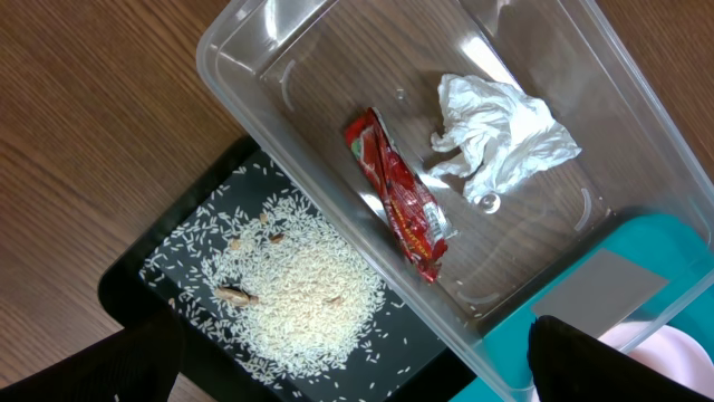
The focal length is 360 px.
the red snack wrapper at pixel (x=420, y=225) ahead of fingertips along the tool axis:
176 mm
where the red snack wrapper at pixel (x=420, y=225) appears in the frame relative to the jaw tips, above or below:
above
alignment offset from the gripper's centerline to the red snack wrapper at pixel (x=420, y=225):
right by 48 mm; down by 69 mm
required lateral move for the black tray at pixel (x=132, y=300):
left
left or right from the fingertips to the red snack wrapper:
right
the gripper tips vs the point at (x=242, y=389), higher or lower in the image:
higher
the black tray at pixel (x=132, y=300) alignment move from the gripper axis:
left by 187 mm; down by 131 mm
